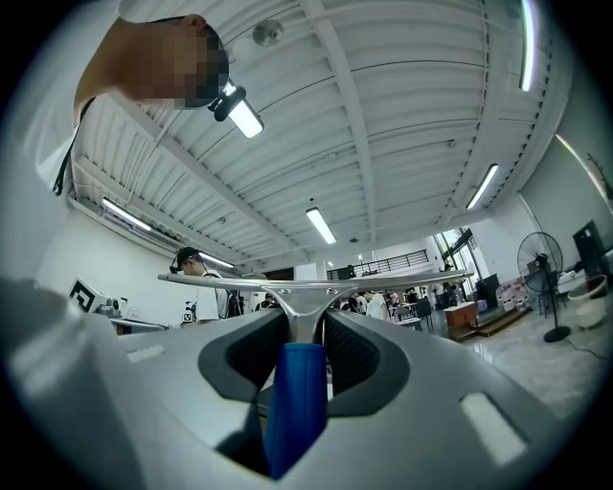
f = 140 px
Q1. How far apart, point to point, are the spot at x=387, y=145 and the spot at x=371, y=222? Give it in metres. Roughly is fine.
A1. 1.5 meters.

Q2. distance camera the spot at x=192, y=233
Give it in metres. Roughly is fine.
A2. 2.9 meters.

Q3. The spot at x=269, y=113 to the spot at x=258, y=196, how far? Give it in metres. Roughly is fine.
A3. 1.3 meters.

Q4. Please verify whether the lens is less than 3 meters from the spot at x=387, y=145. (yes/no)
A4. Yes.

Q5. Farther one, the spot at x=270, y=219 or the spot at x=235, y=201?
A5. The spot at x=270, y=219.

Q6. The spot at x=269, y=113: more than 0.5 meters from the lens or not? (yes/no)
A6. Yes.

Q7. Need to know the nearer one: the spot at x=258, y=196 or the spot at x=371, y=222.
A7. The spot at x=258, y=196.

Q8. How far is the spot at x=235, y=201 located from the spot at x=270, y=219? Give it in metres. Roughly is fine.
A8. 0.8 meters.

